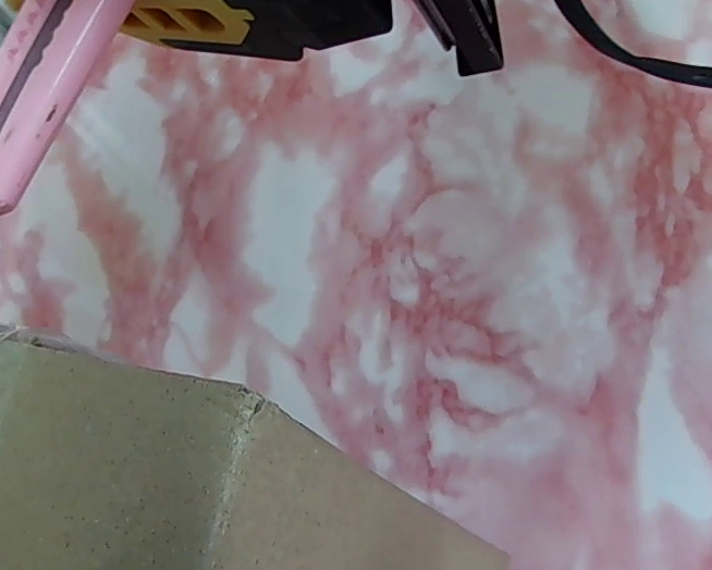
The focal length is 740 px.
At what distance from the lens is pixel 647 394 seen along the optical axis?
0.242 m

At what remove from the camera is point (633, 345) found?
9.94 inches

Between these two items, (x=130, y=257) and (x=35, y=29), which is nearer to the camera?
(x=35, y=29)

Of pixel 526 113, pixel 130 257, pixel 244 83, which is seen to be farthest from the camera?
pixel 244 83

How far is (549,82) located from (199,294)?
0.190 metres

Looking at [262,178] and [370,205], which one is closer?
[370,205]

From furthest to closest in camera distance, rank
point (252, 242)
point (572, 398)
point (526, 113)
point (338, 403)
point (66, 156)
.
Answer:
point (66, 156), point (252, 242), point (526, 113), point (338, 403), point (572, 398)

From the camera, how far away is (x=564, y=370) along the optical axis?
259 mm

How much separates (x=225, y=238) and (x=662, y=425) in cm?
21.6

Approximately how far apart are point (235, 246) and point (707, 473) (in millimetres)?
231

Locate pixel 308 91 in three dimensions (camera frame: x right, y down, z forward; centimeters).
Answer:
(-2.3, -10.0, 37.5)

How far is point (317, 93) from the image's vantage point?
373mm

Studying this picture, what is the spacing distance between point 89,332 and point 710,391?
28.8cm

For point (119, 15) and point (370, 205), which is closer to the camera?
point (119, 15)

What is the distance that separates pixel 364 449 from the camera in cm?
27.4

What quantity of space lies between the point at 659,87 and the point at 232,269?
21.3 centimetres

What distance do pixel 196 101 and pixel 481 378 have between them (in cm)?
24.0

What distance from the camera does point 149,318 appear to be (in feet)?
1.132

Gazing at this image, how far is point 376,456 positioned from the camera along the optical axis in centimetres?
27.0

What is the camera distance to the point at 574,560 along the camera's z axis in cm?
22.6

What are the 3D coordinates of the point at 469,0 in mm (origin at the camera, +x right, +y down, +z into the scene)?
(22, -52, 126)

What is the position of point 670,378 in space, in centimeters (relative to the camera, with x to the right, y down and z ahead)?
(11.2, 3.3, 24.1)

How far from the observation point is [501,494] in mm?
246
